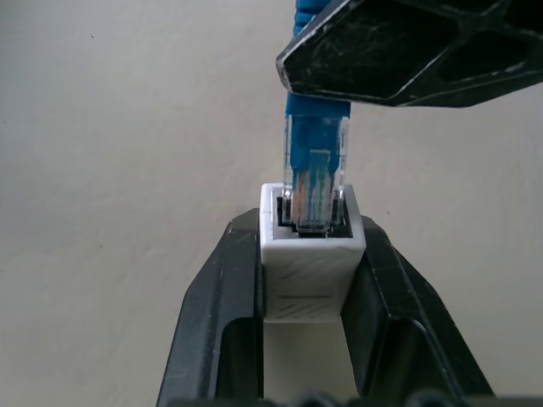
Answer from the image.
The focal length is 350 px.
How far back from the lens is the surface at (223, 89)? I need it in metres.
Maybe 0.122 m.

When you look at this picture and think about how far things are from the camera, which would you say is nearer, the surface at (319, 247) or the surface at (141, 88)?
The surface at (319, 247) is closest.

Judging by depth only, is the surface at (316, 181) nearer to the viewer than the surface at (159, 273)? True or false?
true

Would you say the surface at (65, 304) is behind the surface at (450, 104), depth-wise, from the camera's view? True or false?
true

how far is the surface at (319, 247) from the surface at (65, 304) in real life
I need it in metres.
The distance is about 0.071 m.

